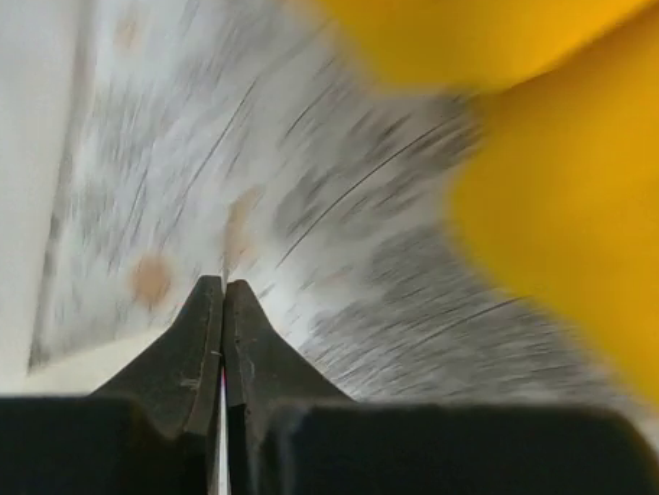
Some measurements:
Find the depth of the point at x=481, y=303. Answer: about 24.0 centimeters
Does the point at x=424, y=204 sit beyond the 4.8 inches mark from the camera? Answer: yes
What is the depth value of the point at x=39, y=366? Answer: about 29.4 centimeters
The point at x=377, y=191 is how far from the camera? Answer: about 23.6 centimeters
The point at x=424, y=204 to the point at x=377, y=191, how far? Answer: about 1.7 centimeters
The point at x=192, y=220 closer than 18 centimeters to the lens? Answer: no
